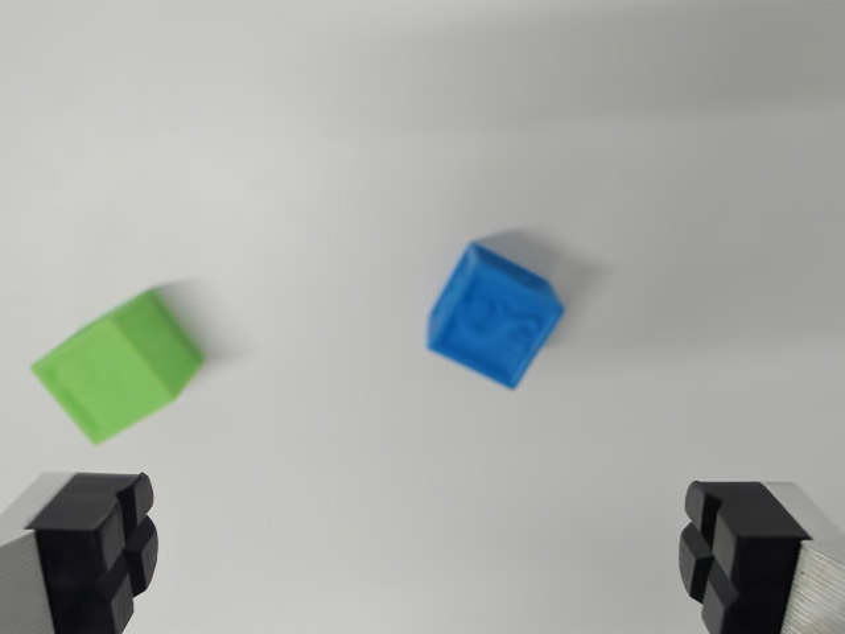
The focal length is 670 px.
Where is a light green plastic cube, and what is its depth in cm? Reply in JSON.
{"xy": [115, 363], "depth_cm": 35.3}
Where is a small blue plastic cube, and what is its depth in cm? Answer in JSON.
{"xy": [495, 313], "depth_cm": 34.7}
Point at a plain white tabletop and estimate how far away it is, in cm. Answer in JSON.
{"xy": [329, 159], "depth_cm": 36.9}
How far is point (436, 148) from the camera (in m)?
0.37
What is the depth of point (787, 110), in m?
0.36
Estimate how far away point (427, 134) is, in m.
0.36
